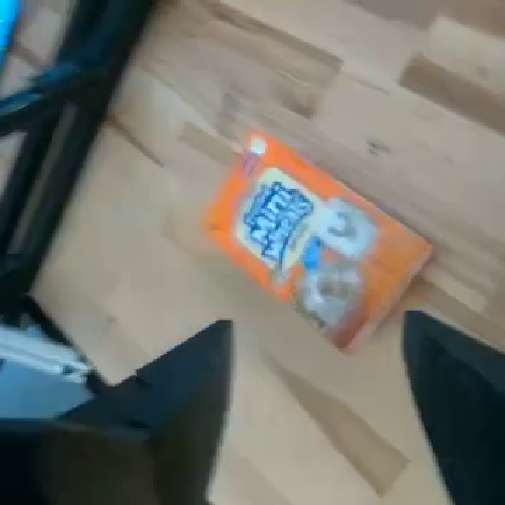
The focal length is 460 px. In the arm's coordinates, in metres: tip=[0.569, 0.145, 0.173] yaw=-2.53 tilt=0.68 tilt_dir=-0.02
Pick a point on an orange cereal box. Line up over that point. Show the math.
Orange cereal box: at (317, 258)
Spot straight below the gripper: (461, 292)
Gap right in the image: about -0.087 m
Gap up in the image: about 0.019 m
Image right, in the arm's axes = (cos(yaw), sin(yaw)) = (cos(-2.53), sin(-2.53)) = (-0.819, -0.574)
Image up, in the arm's axes = (-sin(yaw), cos(yaw)) = (0.574, -0.819)
Move = gap right * image right + gap up * image up = -0.087 * (-0.819, -0.574) + 0.019 * (0.574, -0.819) = (0.082, 0.034) m
New position = tip + move = (0.569, 0.145) + (0.082, 0.034) = (0.651, 0.179) m
Length of the move = sqrt(0.082^2 + 0.034^2) = 0.089 m
Lined up before moving (within 0.02 m)? 0.089 >= 0.02, so no
